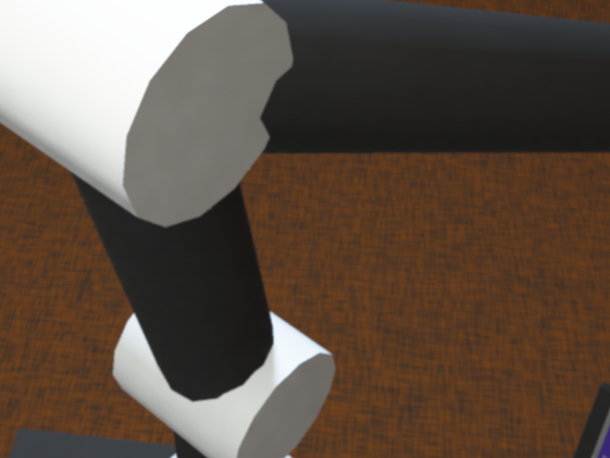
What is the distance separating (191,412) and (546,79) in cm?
26.1

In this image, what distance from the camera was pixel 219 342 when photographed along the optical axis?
0.510 m

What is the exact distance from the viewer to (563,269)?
6.353ft

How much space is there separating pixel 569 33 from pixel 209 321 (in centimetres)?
22.4

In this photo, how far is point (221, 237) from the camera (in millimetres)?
449

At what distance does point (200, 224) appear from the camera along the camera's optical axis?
0.431 m

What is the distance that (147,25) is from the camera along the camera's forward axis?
1.102 ft

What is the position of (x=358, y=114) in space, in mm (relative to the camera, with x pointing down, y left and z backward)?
(-47, -22, -422)

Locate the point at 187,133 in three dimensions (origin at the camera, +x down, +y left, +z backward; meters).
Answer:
(-0.034, 0.042, -0.360)

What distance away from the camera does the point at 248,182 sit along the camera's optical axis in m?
2.067

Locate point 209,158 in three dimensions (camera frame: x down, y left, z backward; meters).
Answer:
(-0.027, 0.036, -0.380)

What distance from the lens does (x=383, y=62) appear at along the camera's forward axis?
0.422 metres

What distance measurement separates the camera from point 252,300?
511mm

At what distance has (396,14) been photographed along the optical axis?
43.7cm
